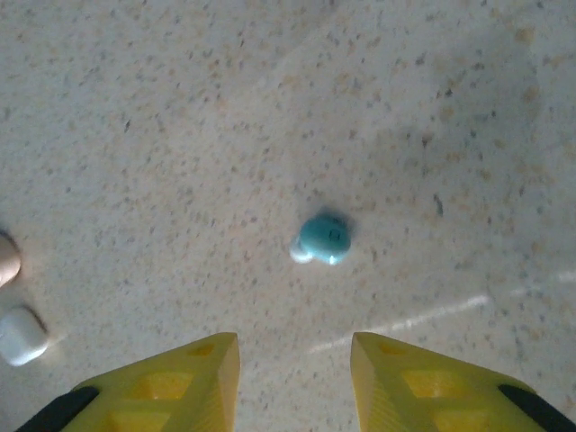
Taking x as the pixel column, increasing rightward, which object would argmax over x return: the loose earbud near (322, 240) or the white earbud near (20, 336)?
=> The loose earbud
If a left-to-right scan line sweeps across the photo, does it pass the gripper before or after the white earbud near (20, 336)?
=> After
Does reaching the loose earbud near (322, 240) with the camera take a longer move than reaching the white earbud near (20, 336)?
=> No
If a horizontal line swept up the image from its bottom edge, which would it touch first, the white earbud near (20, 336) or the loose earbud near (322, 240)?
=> The white earbud
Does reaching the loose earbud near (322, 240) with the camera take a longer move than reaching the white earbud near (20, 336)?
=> No
